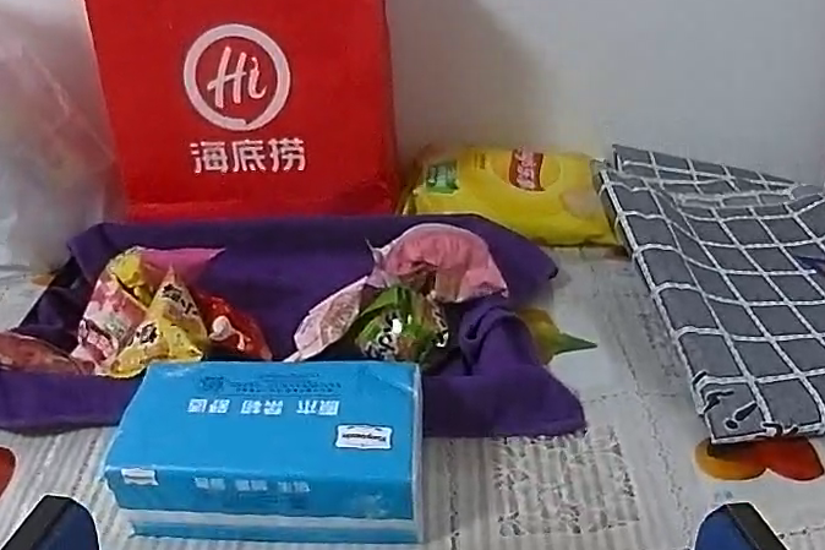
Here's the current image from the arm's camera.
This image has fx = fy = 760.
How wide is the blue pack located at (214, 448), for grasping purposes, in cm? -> 9.2 centimetres
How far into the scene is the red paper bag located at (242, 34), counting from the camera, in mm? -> 529 millimetres
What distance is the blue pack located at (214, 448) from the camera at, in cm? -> 35.3 centimetres
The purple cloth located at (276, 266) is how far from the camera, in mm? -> 596 millimetres
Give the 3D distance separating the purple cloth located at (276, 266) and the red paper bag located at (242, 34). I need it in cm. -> 18.3 centimetres
